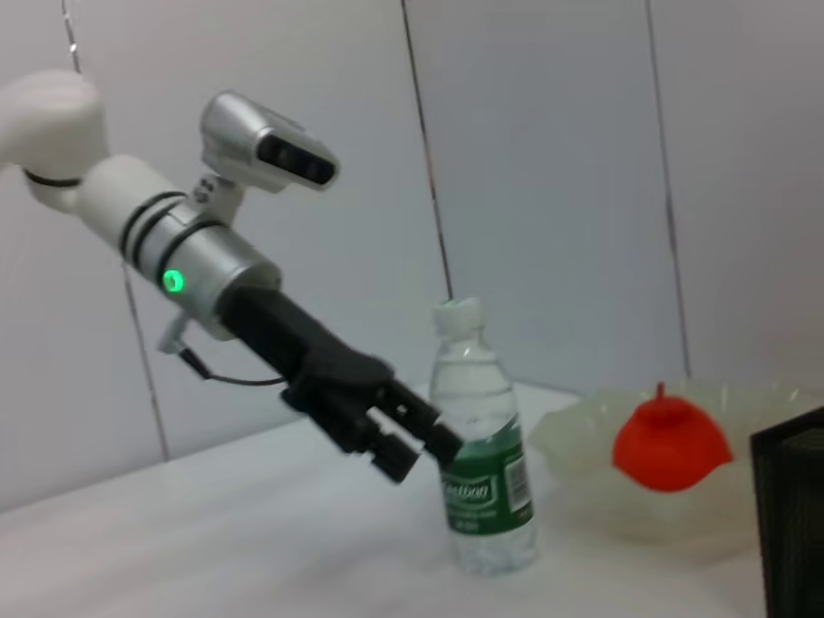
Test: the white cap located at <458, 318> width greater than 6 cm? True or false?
False
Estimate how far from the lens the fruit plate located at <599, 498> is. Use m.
I'd say 0.525 m.
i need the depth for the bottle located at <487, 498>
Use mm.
Estimated at 506 mm.
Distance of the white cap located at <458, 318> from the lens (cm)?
50.2 cm, roughly.
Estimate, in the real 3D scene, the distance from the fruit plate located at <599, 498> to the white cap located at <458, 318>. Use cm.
My estimate is 15.5 cm.
